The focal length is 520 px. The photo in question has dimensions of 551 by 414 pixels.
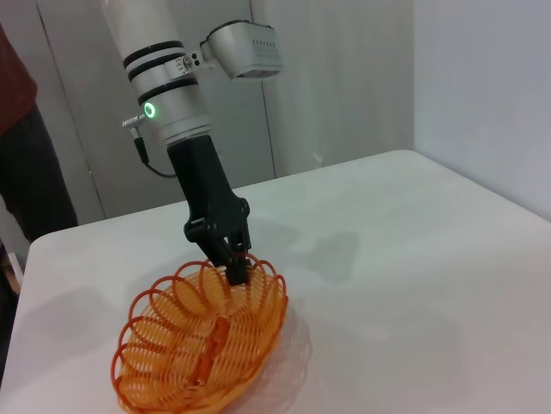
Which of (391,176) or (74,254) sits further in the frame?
(391,176)

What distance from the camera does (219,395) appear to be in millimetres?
402

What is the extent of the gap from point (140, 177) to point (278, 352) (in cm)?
155.9

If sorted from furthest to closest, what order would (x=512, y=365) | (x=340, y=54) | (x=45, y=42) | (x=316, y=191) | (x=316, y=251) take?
(x=45, y=42), (x=340, y=54), (x=316, y=191), (x=316, y=251), (x=512, y=365)

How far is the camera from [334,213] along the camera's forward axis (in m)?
0.709

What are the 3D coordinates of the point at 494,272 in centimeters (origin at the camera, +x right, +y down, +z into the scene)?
(22.6, 6.7, 55.6)

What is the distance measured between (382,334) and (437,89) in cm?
44.8

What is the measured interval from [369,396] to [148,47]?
0.328 metres

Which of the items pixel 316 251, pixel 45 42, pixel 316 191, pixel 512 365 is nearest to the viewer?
pixel 512 365

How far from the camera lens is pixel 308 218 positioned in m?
0.700

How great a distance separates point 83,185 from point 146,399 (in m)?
1.613

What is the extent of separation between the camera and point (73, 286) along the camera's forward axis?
603mm

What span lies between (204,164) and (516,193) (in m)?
0.445

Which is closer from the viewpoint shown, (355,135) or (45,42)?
(355,135)

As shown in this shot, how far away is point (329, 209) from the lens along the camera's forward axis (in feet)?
2.366

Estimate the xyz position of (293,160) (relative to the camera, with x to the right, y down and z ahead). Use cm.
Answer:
(4.3, -17.3, 187.8)

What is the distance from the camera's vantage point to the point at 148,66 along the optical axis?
419 mm

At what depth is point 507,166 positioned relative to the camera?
2.255 feet

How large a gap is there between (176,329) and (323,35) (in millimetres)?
1079

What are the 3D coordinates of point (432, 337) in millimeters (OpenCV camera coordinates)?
(137, 116, 474)

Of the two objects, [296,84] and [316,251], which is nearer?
[316,251]

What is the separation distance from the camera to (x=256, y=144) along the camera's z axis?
2029 millimetres

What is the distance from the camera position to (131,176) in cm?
191.2
